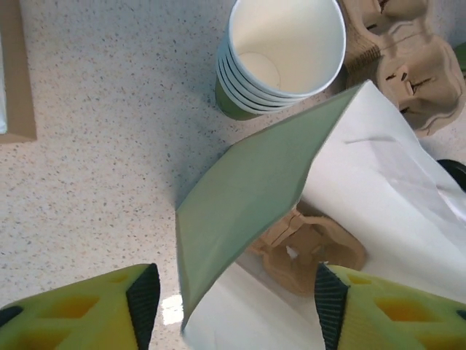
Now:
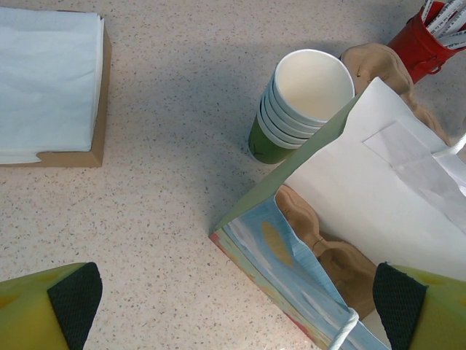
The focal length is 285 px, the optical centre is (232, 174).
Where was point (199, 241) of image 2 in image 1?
[165, 216]
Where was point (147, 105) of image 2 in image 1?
[81, 51]
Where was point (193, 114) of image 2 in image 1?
[143, 60]
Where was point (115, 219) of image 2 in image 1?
[65, 201]
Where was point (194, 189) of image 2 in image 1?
[153, 158]
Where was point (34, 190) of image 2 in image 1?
out of view
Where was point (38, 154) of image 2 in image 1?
out of view
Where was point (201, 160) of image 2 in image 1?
[159, 121]
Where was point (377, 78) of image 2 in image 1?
[370, 84]
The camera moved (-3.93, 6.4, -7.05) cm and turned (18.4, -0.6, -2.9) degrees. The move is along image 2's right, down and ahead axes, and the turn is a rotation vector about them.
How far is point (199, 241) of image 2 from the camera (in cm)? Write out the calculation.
Match in image 1: (165, 216)
Lens distortion: small
Corrected for the turn = (165, 216) rotated by (-18.4, 0.6, 2.9) degrees = (157, 314)
Shift in y = 314 - 241 = 73 px
Pixels from centre = 314 - 174 = 140 px
Depth = (focal length × move down - pixels from centre × move ahead) / shift = (285 × 6.4 - 140 × (-7.05)) / 73 = (1824 - (-987)) / 73 = 2811 / 73 = 38.5 cm
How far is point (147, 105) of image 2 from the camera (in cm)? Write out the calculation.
Match in image 1: (81, 51)
Lens distortion: small
Corrected for the turn = (81, 51) rotated by (-18.4, 0.6, 2.9) degrees = (101, 143)
Shift in x = 101 - 147 = -46 px
Pixels from centre = 101 - 232 = -131 px
Depth = (focal length × move right - pixels from centre × move ahead) / shift = (285 × (-3.93) - (-131) × (-7.05)) / (-46) = (-1120.05 - 923.55) / (-46) = -2043.6 / (-46) = 44.4 cm
